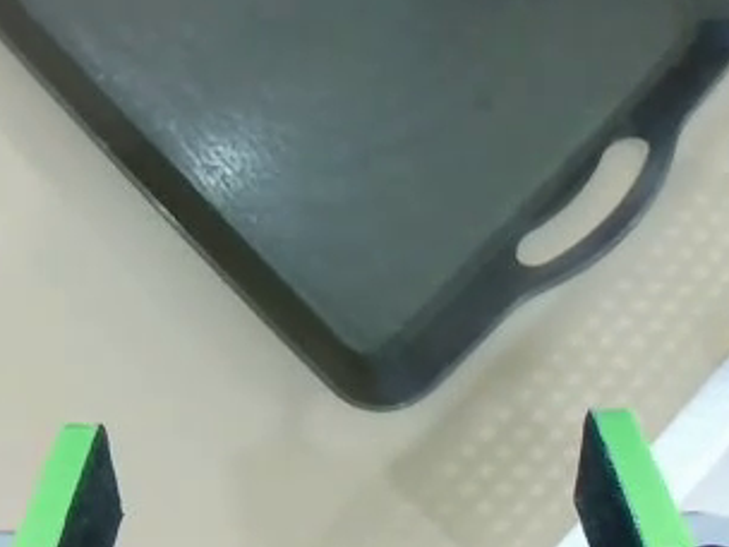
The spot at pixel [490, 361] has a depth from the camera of 40.8 cm.
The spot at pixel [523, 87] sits 40.6 cm from the camera.
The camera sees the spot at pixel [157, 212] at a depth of 36.0 cm.
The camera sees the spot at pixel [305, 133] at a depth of 39.6 cm.
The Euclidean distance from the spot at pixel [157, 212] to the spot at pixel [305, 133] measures 8.0 cm.
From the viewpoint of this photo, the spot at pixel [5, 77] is 38.8 cm away.
